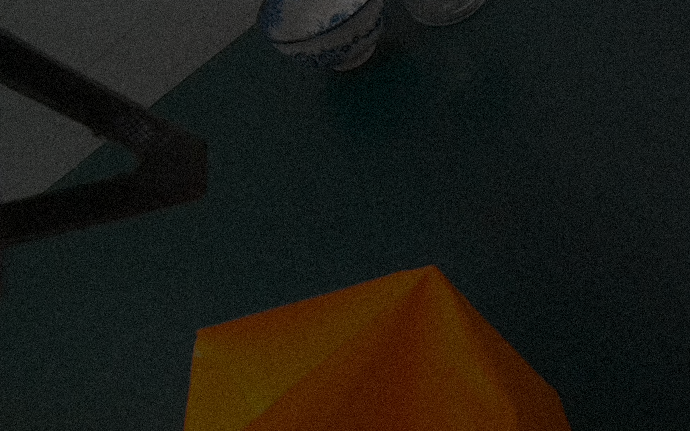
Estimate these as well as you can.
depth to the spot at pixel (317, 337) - 12.9 cm.
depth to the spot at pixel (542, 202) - 28.2 cm.
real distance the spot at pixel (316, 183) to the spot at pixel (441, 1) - 18.2 cm.
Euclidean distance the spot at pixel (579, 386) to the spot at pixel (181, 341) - 27.0 cm.
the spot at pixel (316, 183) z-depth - 39.3 cm.
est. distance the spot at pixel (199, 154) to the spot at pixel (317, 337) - 5.5 cm.
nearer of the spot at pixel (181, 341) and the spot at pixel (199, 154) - The spot at pixel (199, 154).
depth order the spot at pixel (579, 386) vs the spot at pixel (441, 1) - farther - The spot at pixel (441, 1).
